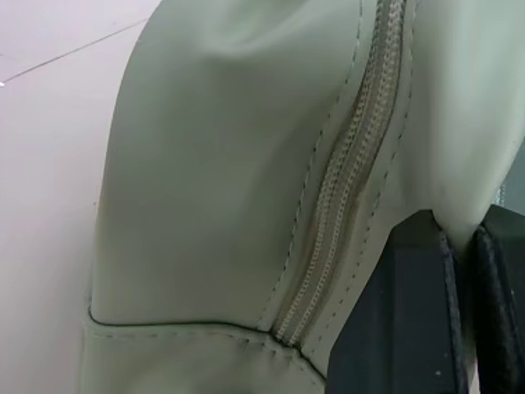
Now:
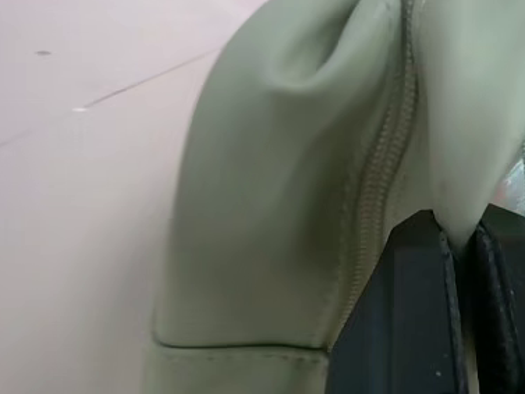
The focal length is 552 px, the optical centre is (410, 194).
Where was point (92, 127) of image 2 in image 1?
[13, 102]
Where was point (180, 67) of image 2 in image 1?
[108, 37]
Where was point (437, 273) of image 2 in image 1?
on the gripper
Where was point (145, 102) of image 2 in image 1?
[71, 74]
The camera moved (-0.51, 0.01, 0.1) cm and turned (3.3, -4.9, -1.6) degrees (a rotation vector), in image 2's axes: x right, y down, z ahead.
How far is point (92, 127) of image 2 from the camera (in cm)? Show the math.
In image 1: (13, 102)
Lens distortion: too large to triangulate
Depth ≈ 28.0 cm
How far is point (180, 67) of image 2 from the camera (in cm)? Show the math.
In image 1: (108, 37)
Lens distortion: too large to triangulate
Depth ≈ 34.2 cm
